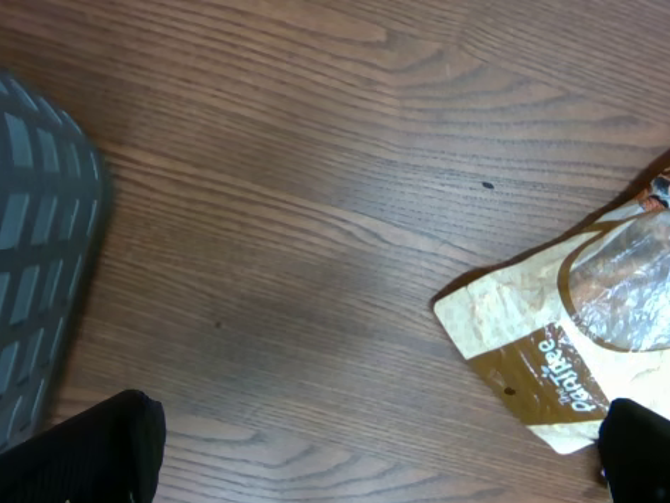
<question>How far forward along the tool axis does the grey basket @ (16, 177) sit relative to the gripper's fingertips, in mm?</question>
<answer>106 mm.</answer>
<question>How much should the hand move in the plane at right angles to the fingers to point right at the grey basket @ (16, 177), in mm?</question>
<answer>145 mm left / 20 mm up.</answer>
